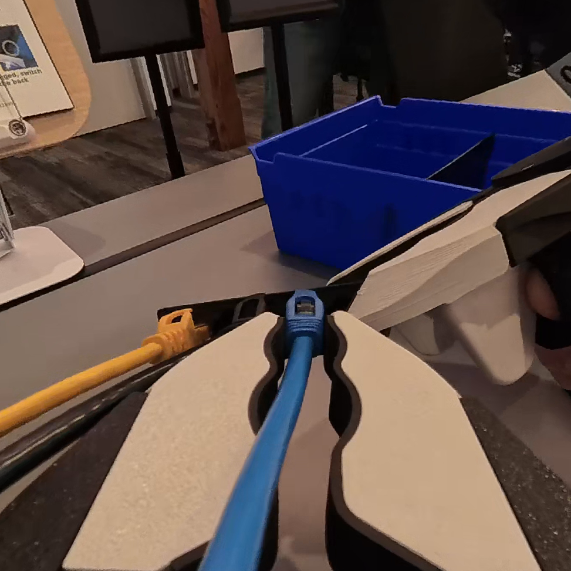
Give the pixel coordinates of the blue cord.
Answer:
(282, 442)

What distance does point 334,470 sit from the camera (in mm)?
75

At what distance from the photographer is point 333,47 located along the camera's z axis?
7.117ft

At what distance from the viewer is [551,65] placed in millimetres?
206

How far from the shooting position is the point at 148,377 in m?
0.12

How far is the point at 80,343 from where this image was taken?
38.5cm

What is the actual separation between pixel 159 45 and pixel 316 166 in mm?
867

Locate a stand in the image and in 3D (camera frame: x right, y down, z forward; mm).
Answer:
(54, 19), at (-190, -215, 438)

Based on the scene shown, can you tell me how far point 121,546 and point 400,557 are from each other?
3.9cm

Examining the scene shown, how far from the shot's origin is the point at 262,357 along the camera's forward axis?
106 millimetres

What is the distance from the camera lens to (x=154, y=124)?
13.424ft

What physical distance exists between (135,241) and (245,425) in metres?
0.49

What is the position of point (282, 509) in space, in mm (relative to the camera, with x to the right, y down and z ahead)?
(-1, 120, 237)

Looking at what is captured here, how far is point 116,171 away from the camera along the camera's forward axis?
3.17 meters

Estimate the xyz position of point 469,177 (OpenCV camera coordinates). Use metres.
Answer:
(0.174, -0.097, 0.454)

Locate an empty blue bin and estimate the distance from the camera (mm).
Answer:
(355, 199), 380 mm
